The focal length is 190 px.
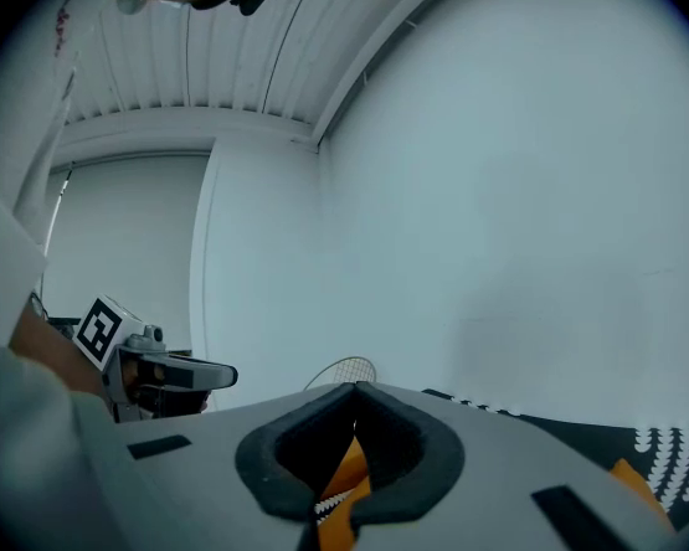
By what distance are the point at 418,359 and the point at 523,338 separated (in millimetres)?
416

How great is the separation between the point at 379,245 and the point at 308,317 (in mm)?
755

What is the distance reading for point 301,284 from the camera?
4.560 feet

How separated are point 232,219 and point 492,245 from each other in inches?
60.49

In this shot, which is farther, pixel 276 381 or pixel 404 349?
pixel 276 381

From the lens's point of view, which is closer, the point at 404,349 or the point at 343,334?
the point at 404,349

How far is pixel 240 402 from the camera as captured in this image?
1.040 metres

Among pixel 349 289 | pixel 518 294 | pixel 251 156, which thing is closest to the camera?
pixel 518 294

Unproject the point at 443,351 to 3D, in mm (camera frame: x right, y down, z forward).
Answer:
(367, 282, 610)

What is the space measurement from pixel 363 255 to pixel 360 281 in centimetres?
15.4

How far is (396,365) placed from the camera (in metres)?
0.808

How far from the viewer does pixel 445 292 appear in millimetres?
634

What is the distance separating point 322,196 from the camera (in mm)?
1605

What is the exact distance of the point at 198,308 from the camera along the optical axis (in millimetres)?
1073

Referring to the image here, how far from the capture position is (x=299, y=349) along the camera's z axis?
4.212 ft

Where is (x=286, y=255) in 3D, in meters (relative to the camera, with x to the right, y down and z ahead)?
(-0.437, -0.155, 1.388)

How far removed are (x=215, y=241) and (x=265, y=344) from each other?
0.801 m

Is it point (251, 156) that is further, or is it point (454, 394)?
point (251, 156)

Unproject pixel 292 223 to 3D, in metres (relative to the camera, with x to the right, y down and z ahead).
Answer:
(-0.414, -0.409, 1.458)

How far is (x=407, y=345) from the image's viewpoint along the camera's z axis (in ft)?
2.504

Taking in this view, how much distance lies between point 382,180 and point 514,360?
1009mm

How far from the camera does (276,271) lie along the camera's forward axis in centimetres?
133.6

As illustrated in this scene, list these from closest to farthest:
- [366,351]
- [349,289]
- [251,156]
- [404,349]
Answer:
[404,349]
[366,351]
[349,289]
[251,156]
